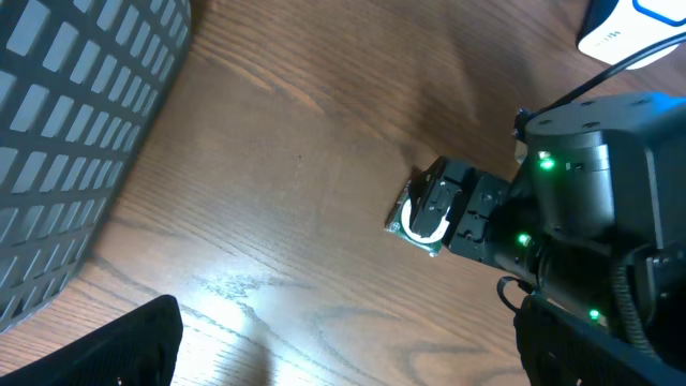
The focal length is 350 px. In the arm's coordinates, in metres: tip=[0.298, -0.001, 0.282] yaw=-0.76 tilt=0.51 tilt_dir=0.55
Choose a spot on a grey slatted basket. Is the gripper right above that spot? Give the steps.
Grey slatted basket: at (93, 53)
Where the gripper would land: (306, 233)
Offset right in the image ≈ -0.136 m
Offset up in the image ≈ 0.123 m
Image right, in the arm's axes = (cos(yaw), sin(yaw)) = (cos(-0.76), sin(-0.76)) = (0.725, -0.689)
Image up, in the arm's axes = (-sin(yaw), cos(yaw)) = (0.689, 0.725)
Move = offset right · image right + offset up · image up = -0.136 · (0.725, -0.689) + 0.123 · (0.689, 0.725) = (-0.014, 0.183) m
New position = tip + move = (0.298, -0.001) + (-0.014, 0.183) = (0.284, 0.182) m
Length of the move = √((-0.014)² + 0.183²) = 0.184 m
Lined up (within 0.02 m)? 0.184 ≥ 0.02, so no
